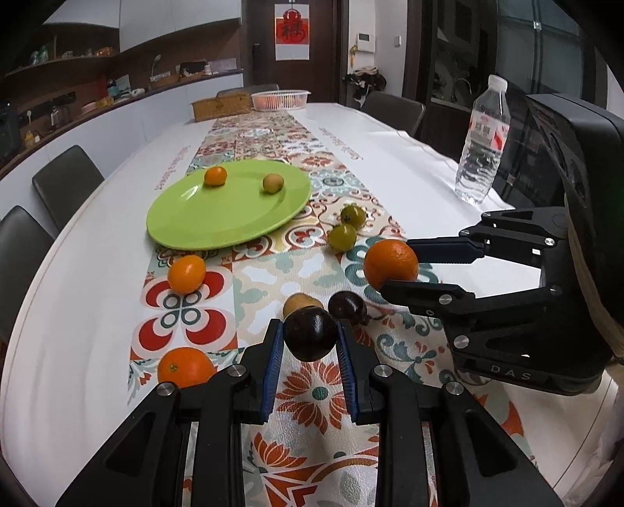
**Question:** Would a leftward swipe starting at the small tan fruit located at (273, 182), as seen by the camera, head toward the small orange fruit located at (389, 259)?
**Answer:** no

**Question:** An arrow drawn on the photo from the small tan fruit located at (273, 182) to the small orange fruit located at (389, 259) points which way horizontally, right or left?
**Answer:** right

